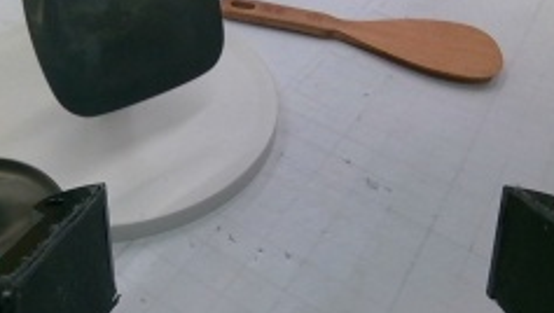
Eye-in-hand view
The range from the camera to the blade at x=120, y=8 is 21.6 cm.
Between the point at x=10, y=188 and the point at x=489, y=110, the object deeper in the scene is the point at x=489, y=110.
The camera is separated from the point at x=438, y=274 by 26.1 cm.
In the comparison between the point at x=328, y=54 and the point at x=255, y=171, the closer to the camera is the point at x=255, y=171.
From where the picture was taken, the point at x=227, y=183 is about 27.3 cm away.
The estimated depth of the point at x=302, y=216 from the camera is 27.7 cm.
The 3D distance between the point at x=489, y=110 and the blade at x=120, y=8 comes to 26.3 cm.
